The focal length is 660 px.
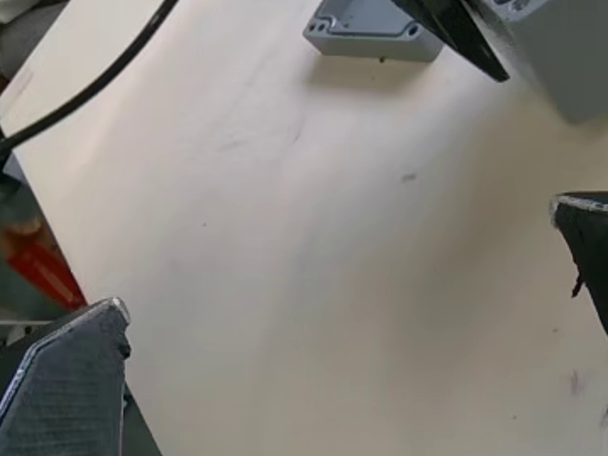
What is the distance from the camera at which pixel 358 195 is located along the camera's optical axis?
0.25 meters

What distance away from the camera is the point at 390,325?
0.671 ft

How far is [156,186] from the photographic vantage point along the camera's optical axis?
338 mm

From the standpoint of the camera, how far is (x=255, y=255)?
0.867 feet

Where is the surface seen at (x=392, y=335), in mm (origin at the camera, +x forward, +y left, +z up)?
(202, -27, -33)

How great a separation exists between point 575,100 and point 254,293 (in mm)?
132

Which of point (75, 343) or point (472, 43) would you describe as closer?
point (75, 343)

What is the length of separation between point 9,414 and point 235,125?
0.26 meters

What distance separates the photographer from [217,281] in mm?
270

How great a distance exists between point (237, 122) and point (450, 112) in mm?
123

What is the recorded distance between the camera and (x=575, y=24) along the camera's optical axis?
0.520ft

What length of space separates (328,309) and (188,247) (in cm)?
9.4

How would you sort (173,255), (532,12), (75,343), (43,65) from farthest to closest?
(43,65), (173,255), (532,12), (75,343)

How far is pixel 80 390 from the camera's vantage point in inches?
3.39

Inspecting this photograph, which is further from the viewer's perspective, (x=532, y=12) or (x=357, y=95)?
(x=357, y=95)

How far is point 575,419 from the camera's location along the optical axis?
6.03 inches

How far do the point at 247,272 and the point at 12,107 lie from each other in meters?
0.39

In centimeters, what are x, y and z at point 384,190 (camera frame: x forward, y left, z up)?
(23.9, -2.9, 1.3)

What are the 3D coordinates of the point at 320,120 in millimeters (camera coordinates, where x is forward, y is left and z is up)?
(286, -7, 46)

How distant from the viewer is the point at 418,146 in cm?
23.9

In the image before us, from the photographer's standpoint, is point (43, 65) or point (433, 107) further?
point (43, 65)

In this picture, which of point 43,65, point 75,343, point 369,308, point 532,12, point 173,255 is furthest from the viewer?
point 43,65

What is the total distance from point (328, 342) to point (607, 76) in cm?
11.2
